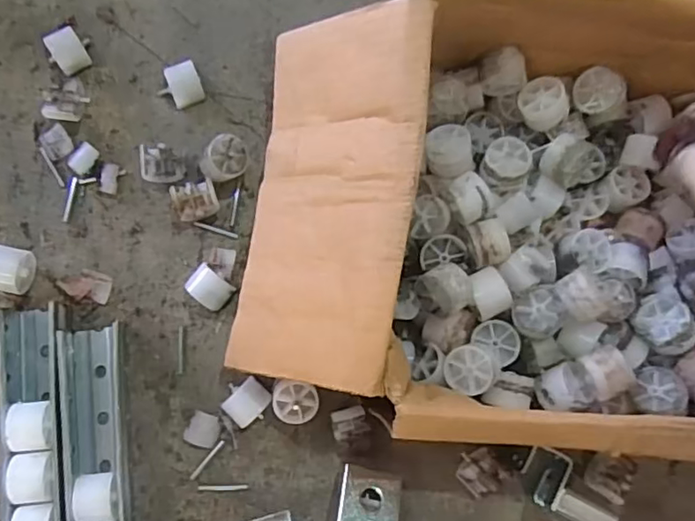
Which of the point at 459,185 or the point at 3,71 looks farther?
the point at 3,71

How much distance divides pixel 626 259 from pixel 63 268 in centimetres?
43.7

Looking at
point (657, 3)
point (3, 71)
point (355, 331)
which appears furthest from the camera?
point (3, 71)

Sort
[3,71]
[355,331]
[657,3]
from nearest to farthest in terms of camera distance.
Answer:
[355,331], [657,3], [3,71]

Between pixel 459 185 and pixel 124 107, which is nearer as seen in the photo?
pixel 459 185

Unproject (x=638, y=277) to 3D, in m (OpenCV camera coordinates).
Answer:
(0.216, 0.013, 0.451)

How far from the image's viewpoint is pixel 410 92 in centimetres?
38.8

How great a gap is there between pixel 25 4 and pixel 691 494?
0.69 m

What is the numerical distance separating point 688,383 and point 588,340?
70 mm

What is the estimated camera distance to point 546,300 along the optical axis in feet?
1.38

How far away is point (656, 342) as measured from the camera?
42.9cm

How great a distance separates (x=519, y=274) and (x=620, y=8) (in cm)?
19.0

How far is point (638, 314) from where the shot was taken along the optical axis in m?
0.45

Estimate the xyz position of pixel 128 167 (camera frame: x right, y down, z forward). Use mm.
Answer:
(-181, -76, 473)

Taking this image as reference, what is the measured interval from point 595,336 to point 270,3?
0.38 m

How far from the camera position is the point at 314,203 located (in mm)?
417

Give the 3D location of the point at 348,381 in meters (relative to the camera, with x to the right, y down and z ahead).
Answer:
(0.000, 0.075, 0.360)

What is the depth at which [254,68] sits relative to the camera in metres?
0.51

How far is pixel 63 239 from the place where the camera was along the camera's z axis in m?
0.46

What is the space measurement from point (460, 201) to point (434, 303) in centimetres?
7.6

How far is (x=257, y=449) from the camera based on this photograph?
1.482 feet

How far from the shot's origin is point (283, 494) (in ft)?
1.48

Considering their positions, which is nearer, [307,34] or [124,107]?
[307,34]
